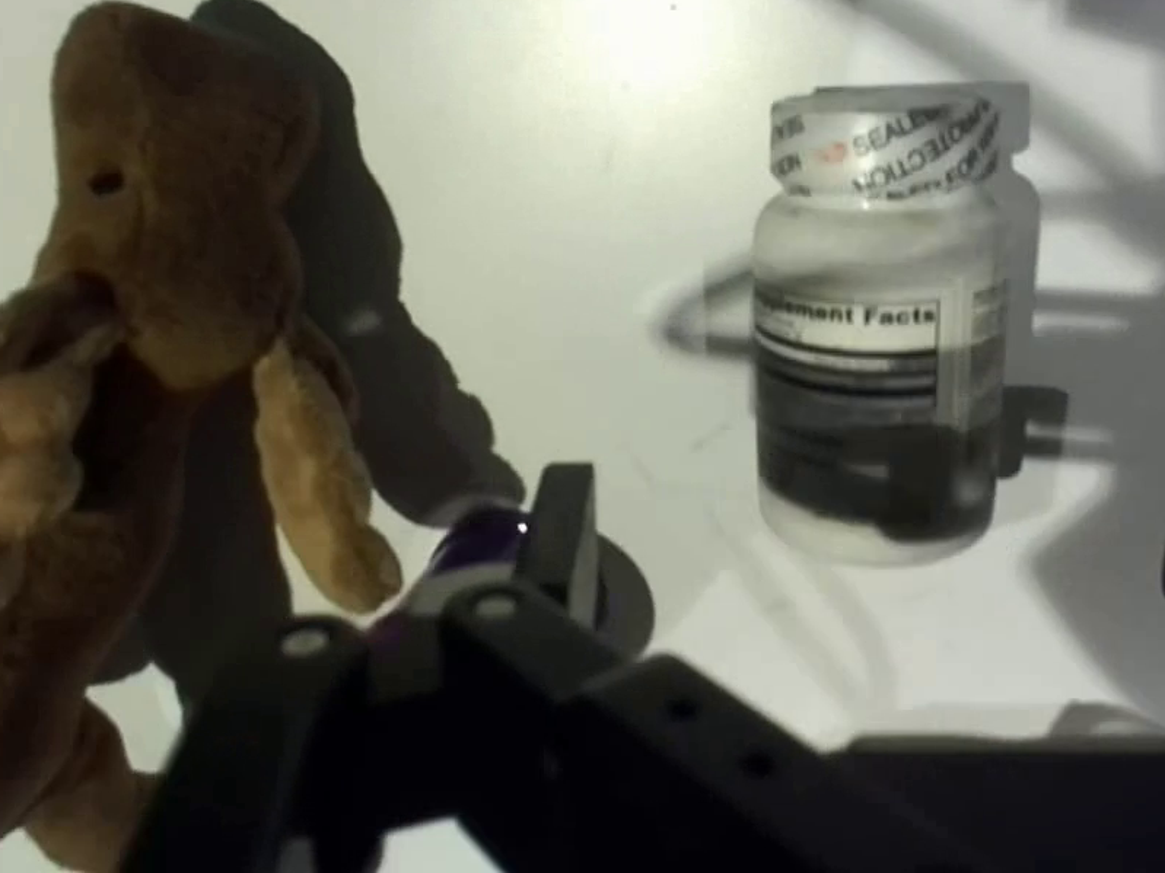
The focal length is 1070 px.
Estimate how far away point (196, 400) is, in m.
0.22
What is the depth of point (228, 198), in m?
0.21
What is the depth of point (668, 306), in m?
0.23
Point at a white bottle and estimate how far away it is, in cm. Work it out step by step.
Position in the image: (877, 244)
Opposite edges: (754, 307), (1003, 330)
Apparent size = √((1003 - 754)² + (330 - 307)²) = 250 px
True size ≈ 4.3 cm
Distance from the camera = focal length · true size / apparent size = 1070 · 4.3 / 250 = 18.4 cm
